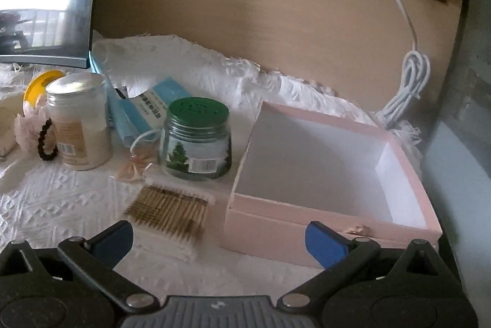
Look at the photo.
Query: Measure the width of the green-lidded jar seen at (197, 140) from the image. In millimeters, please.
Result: I'd say 73 millimeters.
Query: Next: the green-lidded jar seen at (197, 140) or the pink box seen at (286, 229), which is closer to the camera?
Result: The closer one is the pink box.
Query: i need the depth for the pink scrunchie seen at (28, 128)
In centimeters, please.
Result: It's 28.1 centimeters away.
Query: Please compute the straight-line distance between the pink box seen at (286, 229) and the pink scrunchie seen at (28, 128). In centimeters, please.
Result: 32.7 centimeters
